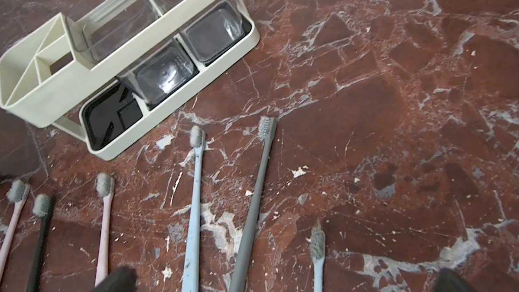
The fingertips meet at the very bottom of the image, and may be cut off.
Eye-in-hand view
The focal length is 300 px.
(1) Closer to the jaws, the toothbrush located at (x=268, y=123) or is it the pink brush located at (x=17, y=193)?
Solution: toothbrush
